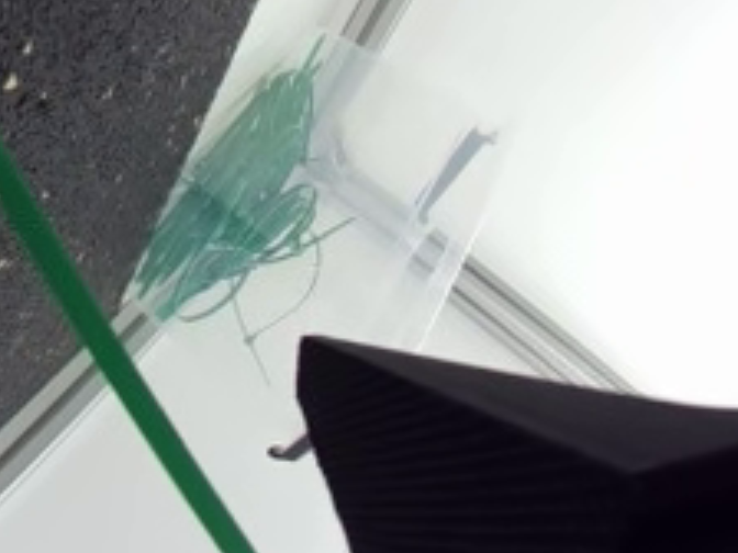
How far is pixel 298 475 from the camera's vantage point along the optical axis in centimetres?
68.3

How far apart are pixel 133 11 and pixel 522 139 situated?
1.985 feet

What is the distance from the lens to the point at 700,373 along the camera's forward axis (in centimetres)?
85.0

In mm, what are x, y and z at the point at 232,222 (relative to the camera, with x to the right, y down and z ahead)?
(-82, -32, 442)

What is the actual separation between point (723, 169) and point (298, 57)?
0.443 metres

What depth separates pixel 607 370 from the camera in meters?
0.895

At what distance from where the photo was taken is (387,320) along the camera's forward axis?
0.412m

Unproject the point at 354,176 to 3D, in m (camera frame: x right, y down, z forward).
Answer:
(-0.009, -0.064, 0.485)

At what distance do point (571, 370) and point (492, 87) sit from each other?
0.349m

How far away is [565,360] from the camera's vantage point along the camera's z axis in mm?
874

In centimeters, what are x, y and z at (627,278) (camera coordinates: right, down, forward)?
(29.4, 1.1, 81.2)

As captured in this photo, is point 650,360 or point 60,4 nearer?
point 60,4

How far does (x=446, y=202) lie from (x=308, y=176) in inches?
3.70

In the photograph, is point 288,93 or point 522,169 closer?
point 288,93

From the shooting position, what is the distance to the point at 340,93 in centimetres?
53.6

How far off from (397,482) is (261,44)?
1.271 feet

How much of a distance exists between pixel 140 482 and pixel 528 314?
484 mm

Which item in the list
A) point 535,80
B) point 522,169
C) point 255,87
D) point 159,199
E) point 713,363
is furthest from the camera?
point 713,363

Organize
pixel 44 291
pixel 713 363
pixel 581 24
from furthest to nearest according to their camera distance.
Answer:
pixel 713 363
pixel 581 24
pixel 44 291

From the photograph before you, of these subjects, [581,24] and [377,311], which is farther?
[581,24]

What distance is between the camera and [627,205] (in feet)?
2.483

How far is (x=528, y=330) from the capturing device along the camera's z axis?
869mm

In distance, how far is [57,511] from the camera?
1.820 ft
